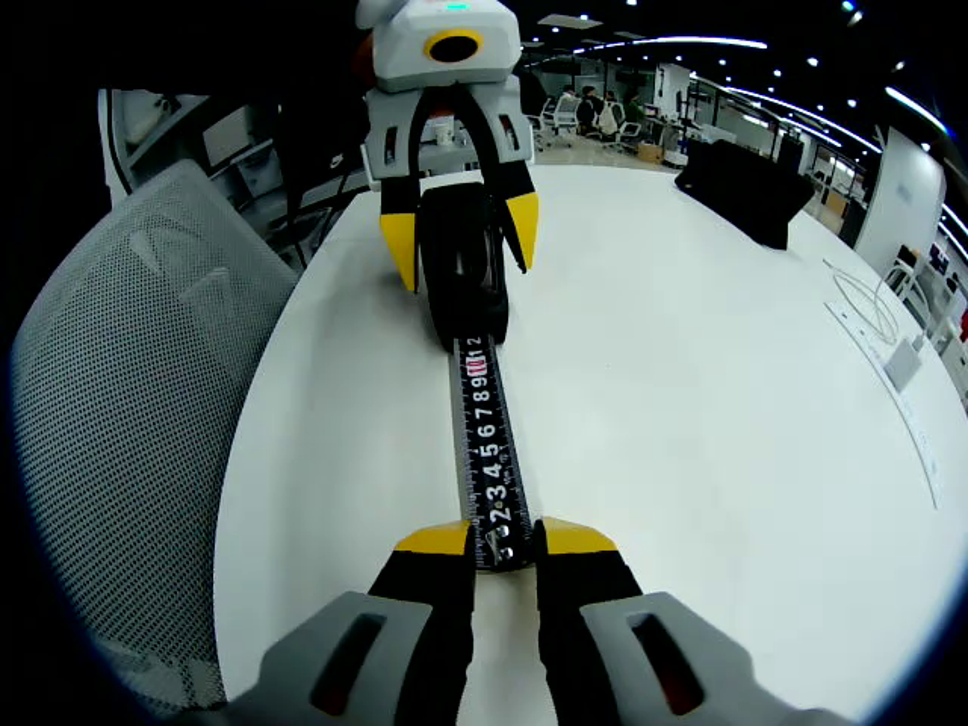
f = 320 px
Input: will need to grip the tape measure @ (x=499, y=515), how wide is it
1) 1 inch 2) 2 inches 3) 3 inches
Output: 1) 1 inch
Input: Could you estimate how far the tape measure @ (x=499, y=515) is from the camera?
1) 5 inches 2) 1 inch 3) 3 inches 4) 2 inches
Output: 1) 5 inches
